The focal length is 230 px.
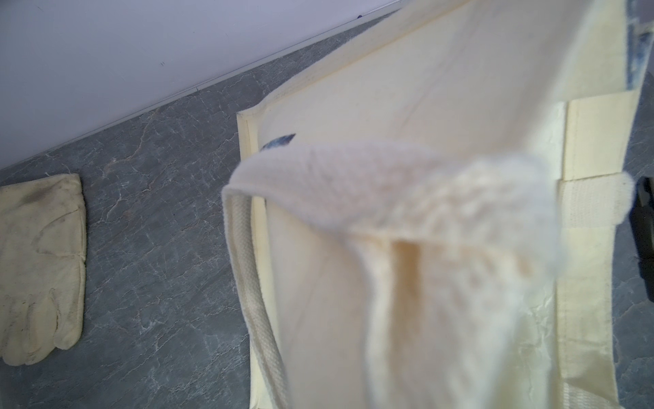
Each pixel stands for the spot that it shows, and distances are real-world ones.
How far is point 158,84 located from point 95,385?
1.409ft

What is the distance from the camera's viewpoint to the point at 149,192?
0.367 m

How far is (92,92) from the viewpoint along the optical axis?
36.0 cm

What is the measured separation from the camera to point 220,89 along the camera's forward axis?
40.4 cm

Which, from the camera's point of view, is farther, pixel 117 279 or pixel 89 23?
pixel 117 279

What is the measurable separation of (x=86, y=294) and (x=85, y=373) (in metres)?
0.099

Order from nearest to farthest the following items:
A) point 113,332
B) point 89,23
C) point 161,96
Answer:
point 89,23, point 113,332, point 161,96

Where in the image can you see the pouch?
(424,212)

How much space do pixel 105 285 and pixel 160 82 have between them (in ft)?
1.029

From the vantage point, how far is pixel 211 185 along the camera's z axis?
36.6 centimetres

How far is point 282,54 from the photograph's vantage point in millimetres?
416

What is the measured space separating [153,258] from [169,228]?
0.151 ft

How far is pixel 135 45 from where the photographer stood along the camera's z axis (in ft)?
1.085

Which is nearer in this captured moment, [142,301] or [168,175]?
[142,301]

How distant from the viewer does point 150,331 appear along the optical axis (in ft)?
1.060

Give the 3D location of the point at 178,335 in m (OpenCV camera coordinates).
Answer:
(-0.211, 0.175, 0.321)

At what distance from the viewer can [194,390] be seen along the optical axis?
0.306 metres

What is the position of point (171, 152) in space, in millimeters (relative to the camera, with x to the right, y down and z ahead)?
(-262, -77, 380)
